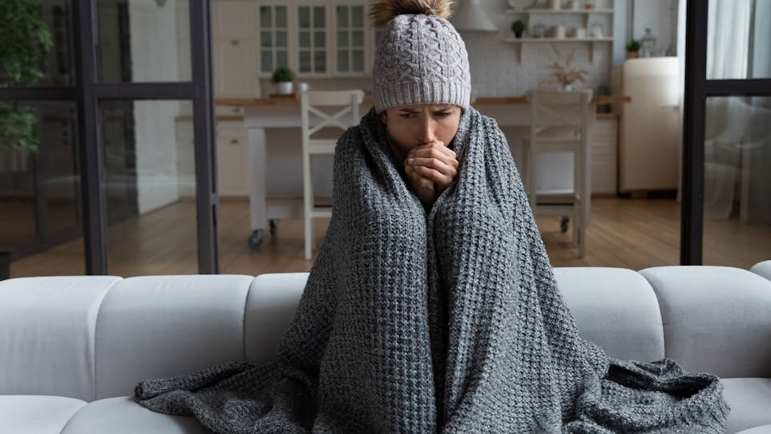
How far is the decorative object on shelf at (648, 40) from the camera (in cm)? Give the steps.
Edge pixels: (648, 27), (648, 57)
Actual size ≈ 28.3 cm
Size in the image = 57 - 27 = 30 px
Focal length ≈ 800 px
Depth = focal length * actual size / size in the image = 800 * 28.3 / 30 = 754.7 cm
